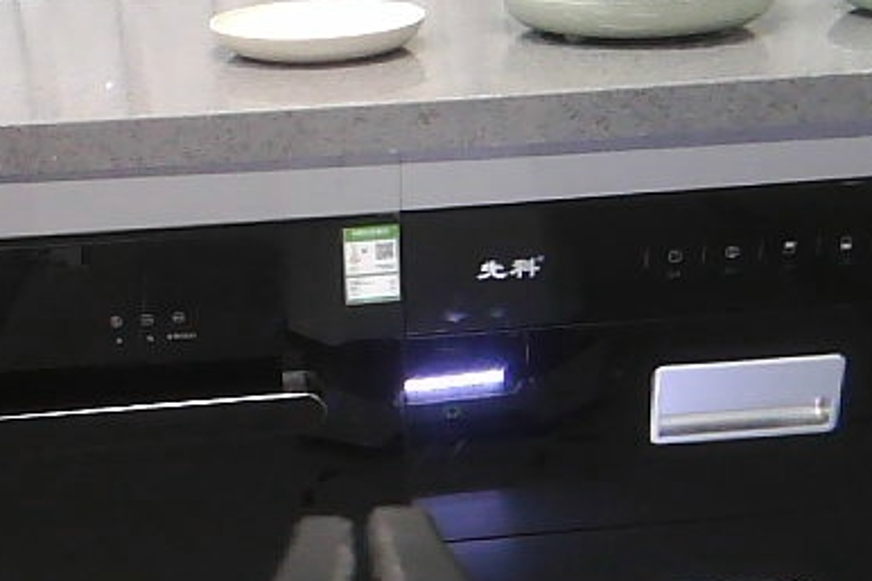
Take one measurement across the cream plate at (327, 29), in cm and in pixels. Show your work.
Actual size ≈ 17.5 cm
Opposite edges: (218, 36), (421, 24)
Apparent size = √((421 - 218)² + (36 - 24)²) = 203 px
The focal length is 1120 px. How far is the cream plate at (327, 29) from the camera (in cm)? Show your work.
Depth = focal length · actual size / apparent size = 1120 · 17.5 / 203 = 96.6 cm
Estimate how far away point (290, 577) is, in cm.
10.1
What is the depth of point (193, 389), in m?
0.917
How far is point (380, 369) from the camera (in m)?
0.924
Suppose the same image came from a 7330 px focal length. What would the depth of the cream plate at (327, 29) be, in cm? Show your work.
Depth = focal length · actual size / apparent size = 7330 · 17.5 / 203 = 631.9 cm
